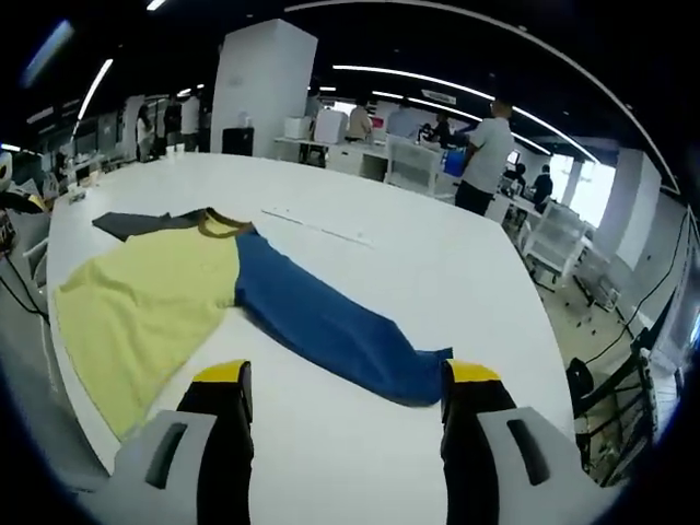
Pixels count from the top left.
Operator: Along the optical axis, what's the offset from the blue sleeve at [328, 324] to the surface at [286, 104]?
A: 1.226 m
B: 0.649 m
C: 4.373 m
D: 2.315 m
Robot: D: 2.315 m
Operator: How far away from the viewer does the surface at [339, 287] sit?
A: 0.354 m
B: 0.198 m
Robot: A: 0.354 m
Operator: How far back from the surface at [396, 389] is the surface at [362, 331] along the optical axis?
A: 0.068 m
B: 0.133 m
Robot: A: 0.068 m
